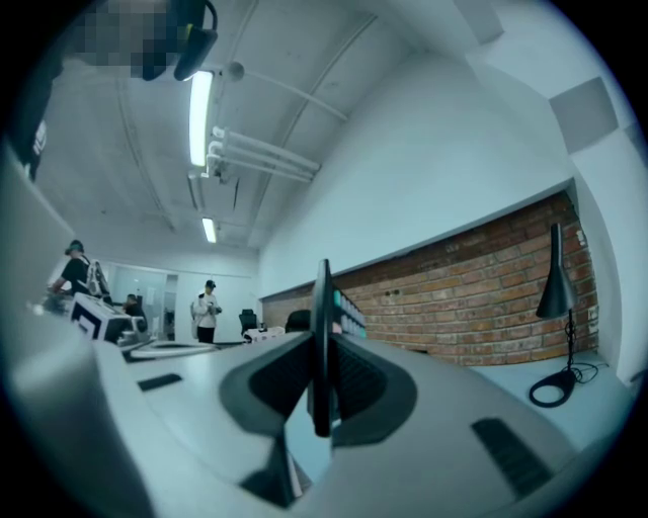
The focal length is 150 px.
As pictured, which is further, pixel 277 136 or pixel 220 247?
pixel 220 247

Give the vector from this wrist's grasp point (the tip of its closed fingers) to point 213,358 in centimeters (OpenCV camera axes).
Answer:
(-4.6, -0.5, -5.2)

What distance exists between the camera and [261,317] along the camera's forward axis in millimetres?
4118

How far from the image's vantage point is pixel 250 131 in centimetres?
148.5

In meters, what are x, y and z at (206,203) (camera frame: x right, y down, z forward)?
(-1.923, -0.898, 2.018)

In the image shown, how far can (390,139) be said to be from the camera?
2.821ft

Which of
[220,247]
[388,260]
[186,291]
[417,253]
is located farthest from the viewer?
[220,247]

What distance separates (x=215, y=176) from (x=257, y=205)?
119.6 cm

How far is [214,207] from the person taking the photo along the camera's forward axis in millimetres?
2155

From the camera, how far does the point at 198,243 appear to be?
143.97 inches

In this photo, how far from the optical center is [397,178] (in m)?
0.815

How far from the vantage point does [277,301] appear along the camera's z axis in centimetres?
297.1

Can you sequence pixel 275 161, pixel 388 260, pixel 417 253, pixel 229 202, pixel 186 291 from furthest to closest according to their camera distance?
pixel 186 291
pixel 229 202
pixel 275 161
pixel 388 260
pixel 417 253

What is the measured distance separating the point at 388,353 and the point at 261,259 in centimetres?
442.5

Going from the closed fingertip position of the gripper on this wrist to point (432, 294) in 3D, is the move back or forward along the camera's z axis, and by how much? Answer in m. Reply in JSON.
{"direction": "forward", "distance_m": 0.605}

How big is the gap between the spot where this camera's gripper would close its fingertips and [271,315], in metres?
3.620

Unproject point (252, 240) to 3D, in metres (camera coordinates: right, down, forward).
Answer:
(-2.044, -0.533, 4.067)

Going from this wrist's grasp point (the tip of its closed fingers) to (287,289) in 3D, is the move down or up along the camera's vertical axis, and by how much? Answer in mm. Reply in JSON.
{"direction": "down", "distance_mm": 414}

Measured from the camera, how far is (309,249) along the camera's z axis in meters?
1.690

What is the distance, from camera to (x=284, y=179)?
2.210 meters

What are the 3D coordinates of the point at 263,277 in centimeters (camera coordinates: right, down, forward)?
(-151.4, 47.1, 362.2)

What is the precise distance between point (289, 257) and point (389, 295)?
160.9cm

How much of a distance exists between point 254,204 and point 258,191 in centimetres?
42.2

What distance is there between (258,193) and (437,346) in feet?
10.399

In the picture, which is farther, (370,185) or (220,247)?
(220,247)

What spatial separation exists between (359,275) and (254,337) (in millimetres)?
1653

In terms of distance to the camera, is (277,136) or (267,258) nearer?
(277,136)
